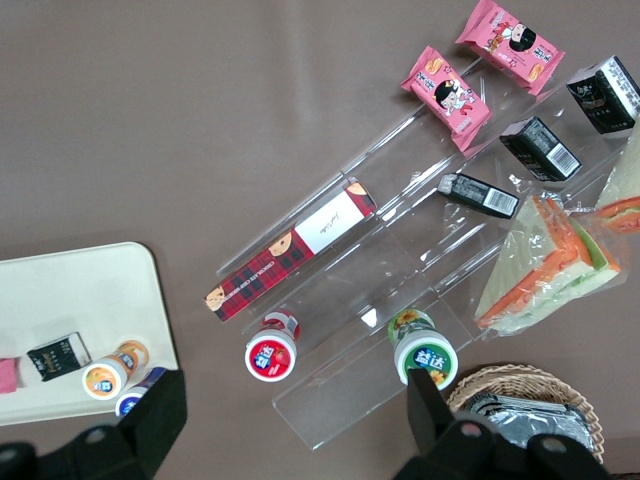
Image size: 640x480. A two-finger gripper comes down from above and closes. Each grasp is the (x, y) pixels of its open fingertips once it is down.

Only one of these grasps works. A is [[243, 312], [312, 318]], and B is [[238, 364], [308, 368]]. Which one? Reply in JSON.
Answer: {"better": "B", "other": "slips"}

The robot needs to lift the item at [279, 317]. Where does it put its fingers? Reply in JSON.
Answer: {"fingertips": [[242, 335], [304, 359]]}

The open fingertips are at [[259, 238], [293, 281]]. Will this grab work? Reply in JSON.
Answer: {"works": true}

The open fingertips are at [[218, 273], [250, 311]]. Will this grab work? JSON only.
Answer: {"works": false, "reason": "off_balance"}

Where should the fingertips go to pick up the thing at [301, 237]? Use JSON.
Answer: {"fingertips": [[273, 229], [305, 269]]}

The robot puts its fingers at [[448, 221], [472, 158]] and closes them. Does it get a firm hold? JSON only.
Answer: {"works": true}

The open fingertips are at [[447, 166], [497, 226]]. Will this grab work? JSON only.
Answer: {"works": false, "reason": "blocked"}

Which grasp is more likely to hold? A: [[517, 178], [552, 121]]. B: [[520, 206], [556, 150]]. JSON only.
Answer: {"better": "A", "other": "blocked"}

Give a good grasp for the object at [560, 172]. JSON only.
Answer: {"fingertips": [[515, 179], [560, 128]]}

